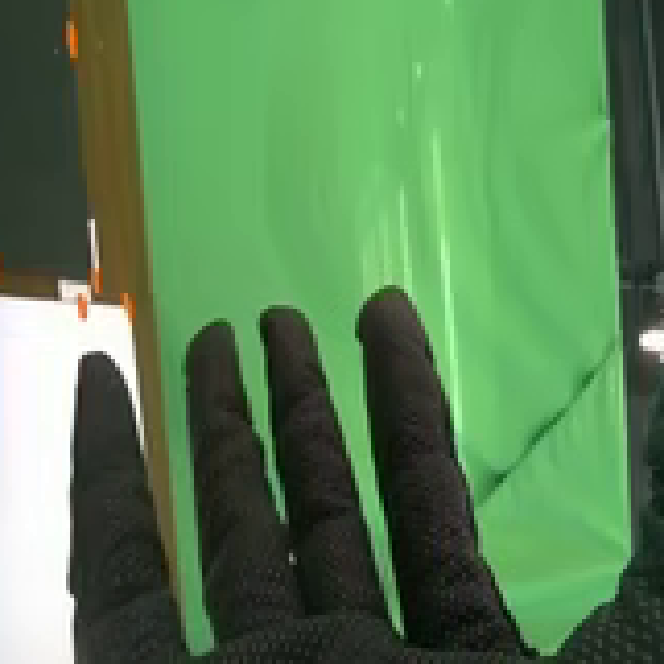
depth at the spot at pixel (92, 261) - 40 centimetres.
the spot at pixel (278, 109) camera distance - 127 centimetres.
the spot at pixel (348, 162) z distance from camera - 132 centimetres.
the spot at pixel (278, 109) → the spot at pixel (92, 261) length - 93 centimetres.
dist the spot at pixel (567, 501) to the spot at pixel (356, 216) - 88 centimetres.
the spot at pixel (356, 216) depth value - 134 centimetres.
